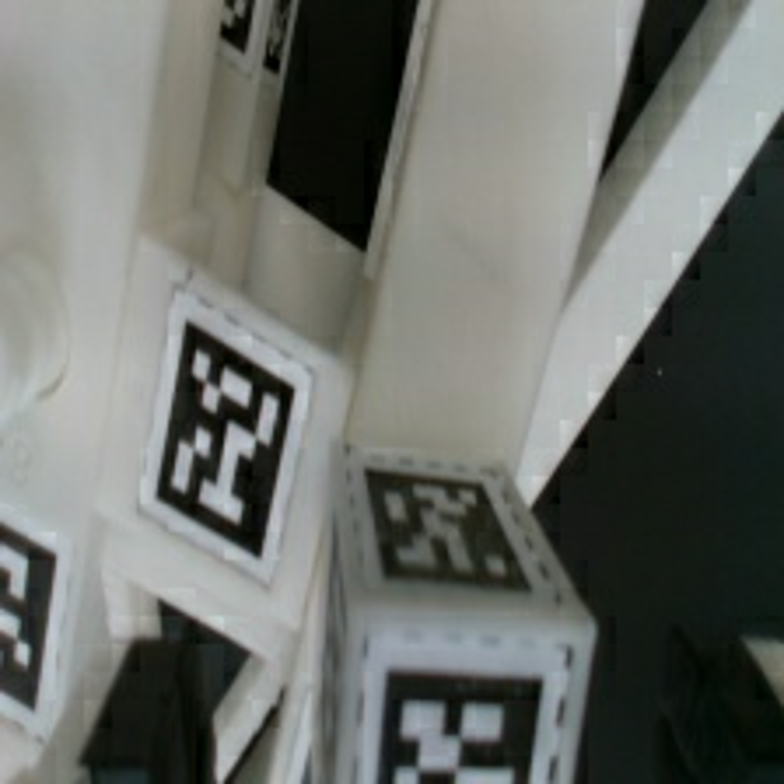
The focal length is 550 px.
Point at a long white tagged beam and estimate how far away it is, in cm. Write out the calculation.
Position in the image: (512, 117)
Endpoints: (398, 199), (578, 240)
Apparent size = √((578 - 398)² + (240 - 199)²) = 185 px
True size ≈ 2.9 cm
Depth = focal length · true size / apparent size = 550 · 2.9 / 185 = 8.6 cm
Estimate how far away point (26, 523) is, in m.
0.10
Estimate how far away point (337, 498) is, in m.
0.07
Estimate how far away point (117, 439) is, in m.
0.10
